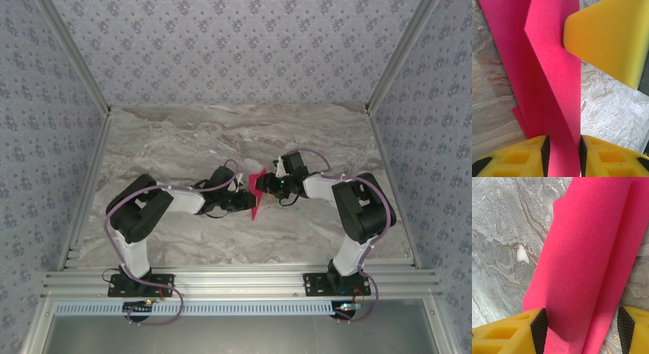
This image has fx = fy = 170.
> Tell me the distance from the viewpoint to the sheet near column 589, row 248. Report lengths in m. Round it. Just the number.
0.07
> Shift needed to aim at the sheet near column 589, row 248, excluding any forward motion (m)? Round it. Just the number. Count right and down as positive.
+0.00, -0.04
